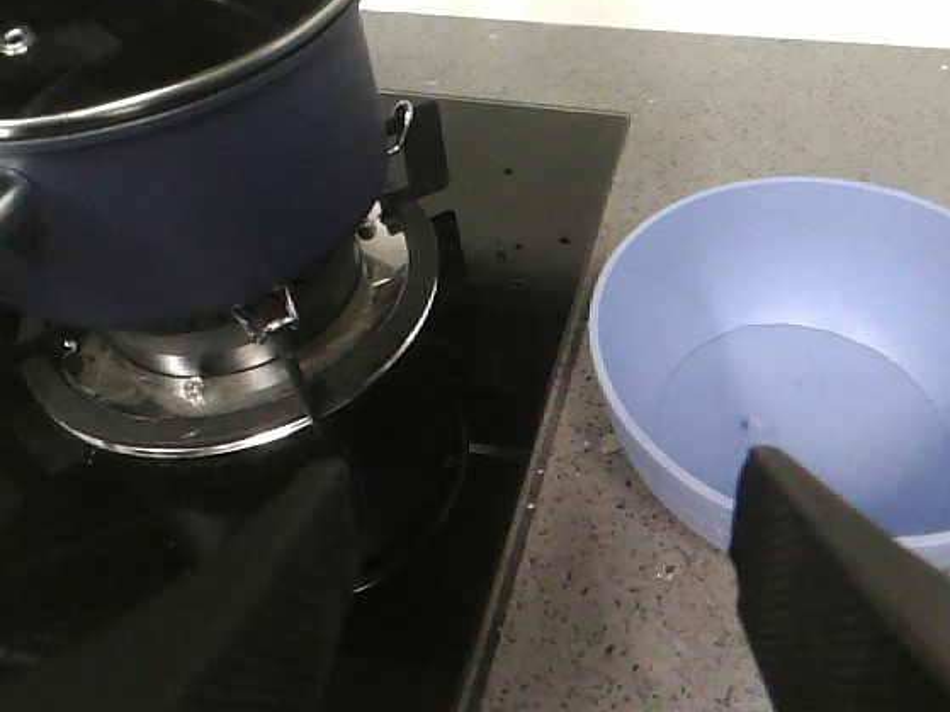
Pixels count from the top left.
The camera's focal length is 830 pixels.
Q1. fingertips to the lid, forward component along the tool axis only? [inches]
A1. Approx. 7 inches

Q2. How far is the fingertip position from the light blue bowl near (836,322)? [inches]
A2. Approx. 10 inches

Q3. which way to nudge the arm for the lid, left or right
A3. Left

Q4. For the gripper to line up with the lid, what vertical move in the gripper frame is needed? [inches]
A4. Up 2 inches

